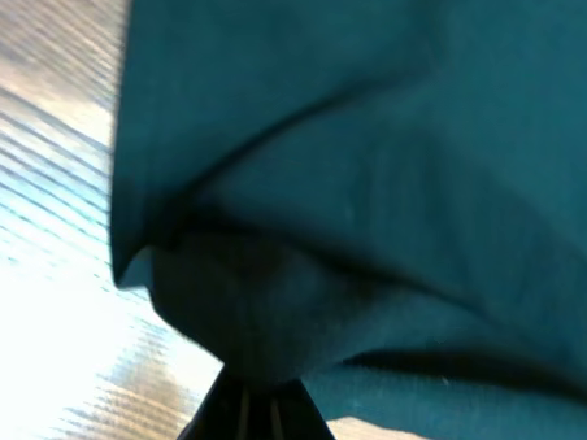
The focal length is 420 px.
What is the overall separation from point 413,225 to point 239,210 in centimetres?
9.5

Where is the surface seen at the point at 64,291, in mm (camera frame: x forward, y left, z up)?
(194, 111, -34)

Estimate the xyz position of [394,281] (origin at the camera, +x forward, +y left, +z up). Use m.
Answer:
(0.239, -0.055, -0.034)

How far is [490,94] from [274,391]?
0.656 ft

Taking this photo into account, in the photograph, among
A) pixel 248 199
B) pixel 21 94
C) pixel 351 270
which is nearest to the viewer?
pixel 21 94

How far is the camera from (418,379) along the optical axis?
268mm

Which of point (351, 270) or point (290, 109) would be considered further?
point (351, 270)

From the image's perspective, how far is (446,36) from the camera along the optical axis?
0.20 m

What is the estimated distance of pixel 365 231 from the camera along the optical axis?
225 mm

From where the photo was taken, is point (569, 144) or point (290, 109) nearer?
point (290, 109)

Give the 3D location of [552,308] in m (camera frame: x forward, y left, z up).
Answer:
(0.277, -0.163, -0.056)

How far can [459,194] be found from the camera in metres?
0.23

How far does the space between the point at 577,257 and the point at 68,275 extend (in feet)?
0.95

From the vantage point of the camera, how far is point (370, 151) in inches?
8.36

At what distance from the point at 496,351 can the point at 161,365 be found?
0.686ft

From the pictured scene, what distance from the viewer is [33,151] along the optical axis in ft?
0.56

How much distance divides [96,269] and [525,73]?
23.3 cm

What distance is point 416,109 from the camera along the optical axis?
211 millimetres

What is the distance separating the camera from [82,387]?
0.700 feet

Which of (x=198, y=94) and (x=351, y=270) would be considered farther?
(x=351, y=270)

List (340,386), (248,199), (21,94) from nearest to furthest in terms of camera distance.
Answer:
(21,94) → (248,199) → (340,386)

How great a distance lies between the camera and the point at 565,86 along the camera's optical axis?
0.23 m

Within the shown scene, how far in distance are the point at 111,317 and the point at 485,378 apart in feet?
0.78
